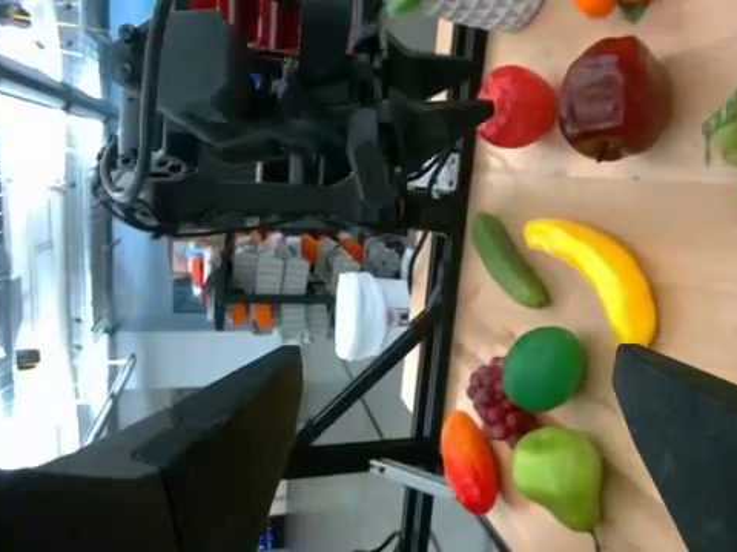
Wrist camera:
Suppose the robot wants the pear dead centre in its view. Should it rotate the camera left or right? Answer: Right.
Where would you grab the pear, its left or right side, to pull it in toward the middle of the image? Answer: Left.
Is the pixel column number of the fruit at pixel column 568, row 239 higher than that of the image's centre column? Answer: Yes.
